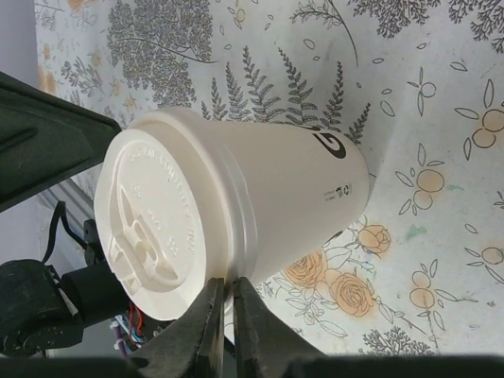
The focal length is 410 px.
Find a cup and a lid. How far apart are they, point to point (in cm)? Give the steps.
Cup: pixel (226, 196), depth ≈ 14.2 cm
Lid: pixel (162, 235), depth ≈ 16.5 cm
Difference across the image ≈ 3.0 cm
Depth difference = 16.5 − 14.2 = 2.3 cm
Total distance = √(difference across the image² + depth difference²) = √(3.0² + 2.3²) = 3.8 cm
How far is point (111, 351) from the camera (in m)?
0.555
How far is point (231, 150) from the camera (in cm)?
15.7
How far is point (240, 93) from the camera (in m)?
0.273
